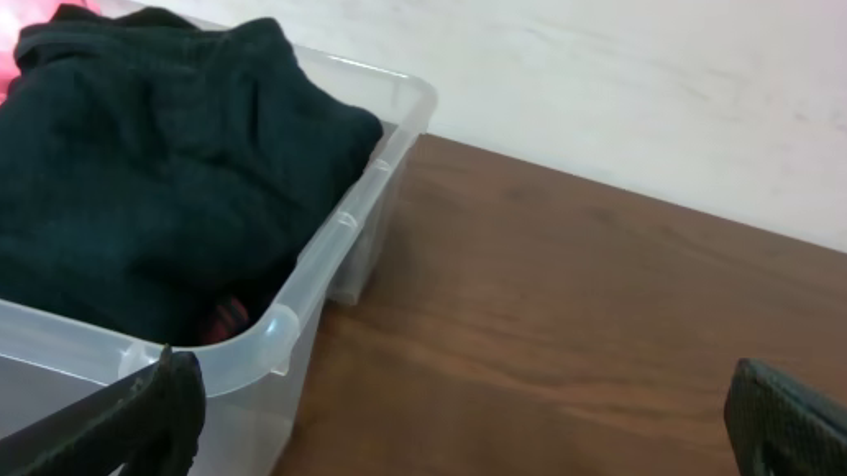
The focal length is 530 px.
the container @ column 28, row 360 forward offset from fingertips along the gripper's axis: 40 millimeters
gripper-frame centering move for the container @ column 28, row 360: left: 118 millimeters, down: 27 millimeters
